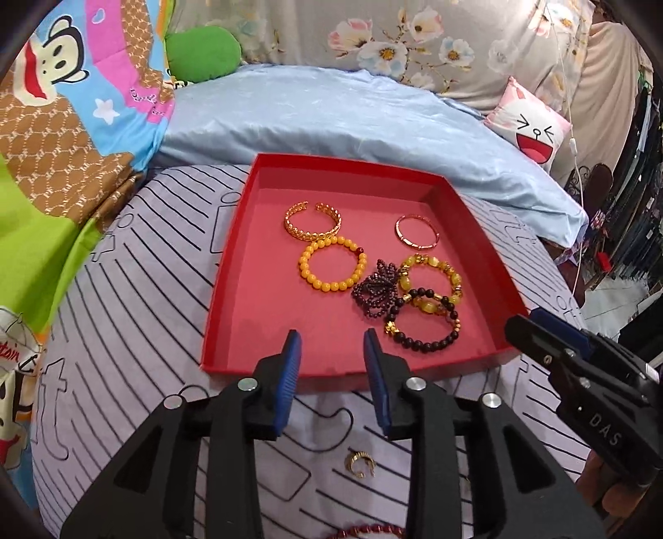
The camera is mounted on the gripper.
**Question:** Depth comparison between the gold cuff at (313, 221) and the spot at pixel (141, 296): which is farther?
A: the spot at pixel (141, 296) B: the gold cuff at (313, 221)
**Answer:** B

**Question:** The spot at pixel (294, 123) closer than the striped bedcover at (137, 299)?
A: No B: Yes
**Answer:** A

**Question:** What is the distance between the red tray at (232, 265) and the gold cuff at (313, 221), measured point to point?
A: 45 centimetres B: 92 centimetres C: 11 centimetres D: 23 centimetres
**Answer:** C

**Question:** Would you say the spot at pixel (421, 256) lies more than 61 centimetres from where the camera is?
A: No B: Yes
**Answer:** A

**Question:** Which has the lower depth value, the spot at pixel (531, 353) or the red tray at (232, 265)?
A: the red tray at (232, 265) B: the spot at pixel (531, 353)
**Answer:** B

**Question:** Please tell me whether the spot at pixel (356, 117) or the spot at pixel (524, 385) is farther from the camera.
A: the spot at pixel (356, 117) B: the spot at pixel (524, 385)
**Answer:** A

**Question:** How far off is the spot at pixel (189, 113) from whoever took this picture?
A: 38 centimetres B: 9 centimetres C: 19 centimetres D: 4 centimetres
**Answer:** A

